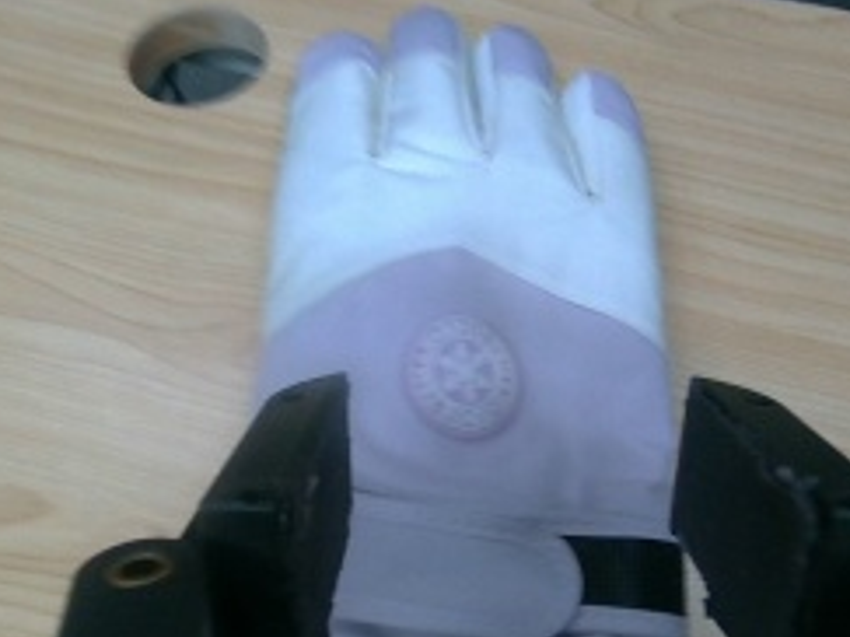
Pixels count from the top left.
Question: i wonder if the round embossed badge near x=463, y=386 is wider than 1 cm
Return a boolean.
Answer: True

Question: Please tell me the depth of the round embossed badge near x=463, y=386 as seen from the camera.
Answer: 17.4 cm.

